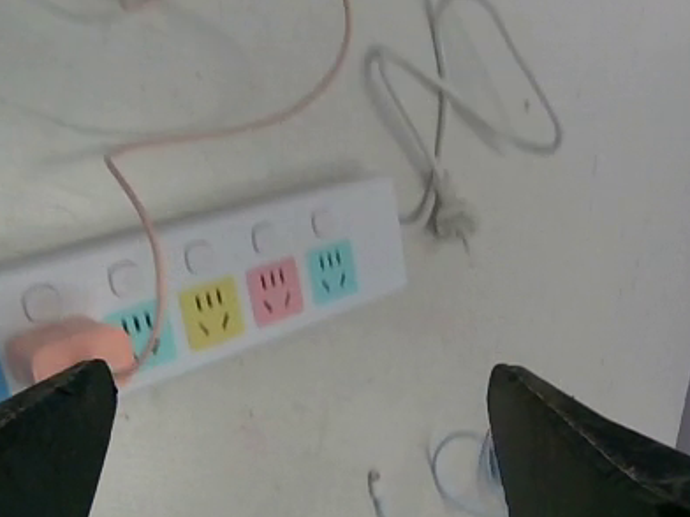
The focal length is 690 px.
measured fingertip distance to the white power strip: 10 inches
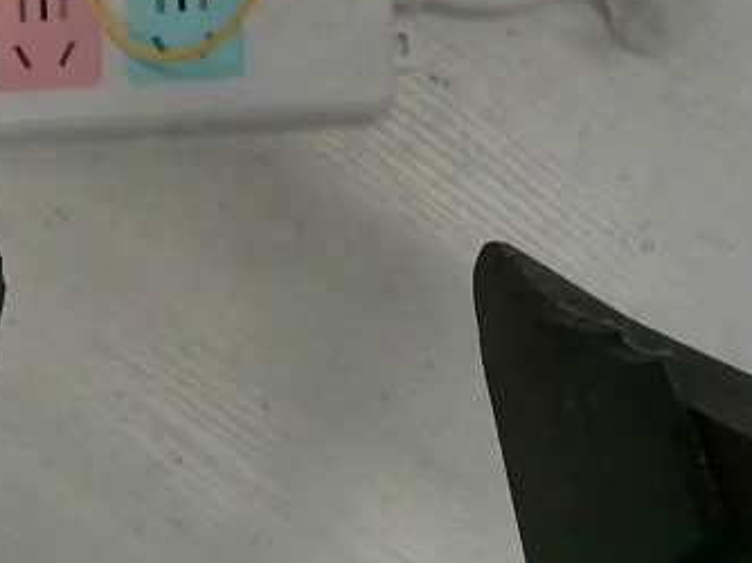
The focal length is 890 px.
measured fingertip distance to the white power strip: 5 inches
